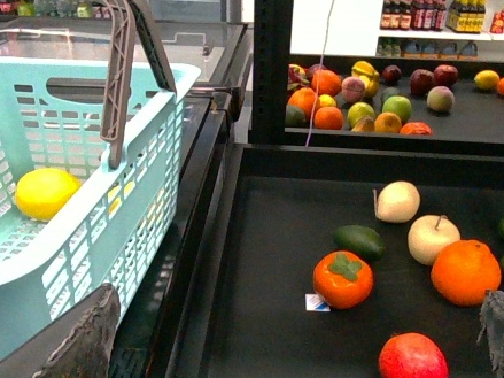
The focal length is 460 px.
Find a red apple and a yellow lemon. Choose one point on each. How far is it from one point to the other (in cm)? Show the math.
Red apple: pixel (413, 367), depth ~ 52.4 cm
Yellow lemon: pixel (45, 191), depth ~ 52.9 cm
Offset across the image ~ 47.2 cm
Depth offset = 52.9 - 52.4 = 0.5 cm
Total distance = sqrt(offset across the image**2 + depth offset**2) = sqrt(47.2**2 + 0.5**2) = 47.2 cm
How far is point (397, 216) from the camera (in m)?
0.858
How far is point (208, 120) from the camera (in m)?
0.893
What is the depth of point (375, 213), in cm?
87.5
